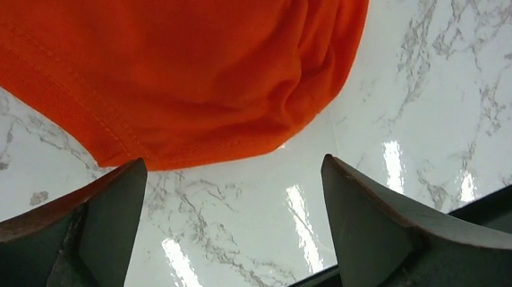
Check whether the end effector's approach axis comes within 0.6 inches of the orange cloth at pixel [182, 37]. Yes or no? Answer: no
In gripper-forward terms, how far away is the orange cloth from the tips? Give it in inches. Answer: 2.2
